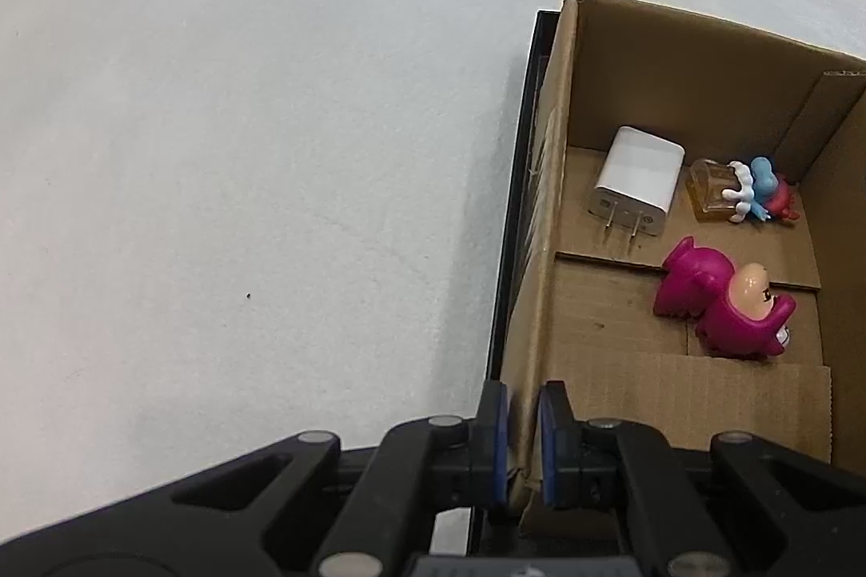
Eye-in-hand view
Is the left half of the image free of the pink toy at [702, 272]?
Yes.
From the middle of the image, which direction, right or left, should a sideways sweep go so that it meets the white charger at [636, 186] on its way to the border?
Right.
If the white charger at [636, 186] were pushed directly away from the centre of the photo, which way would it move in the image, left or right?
Right.
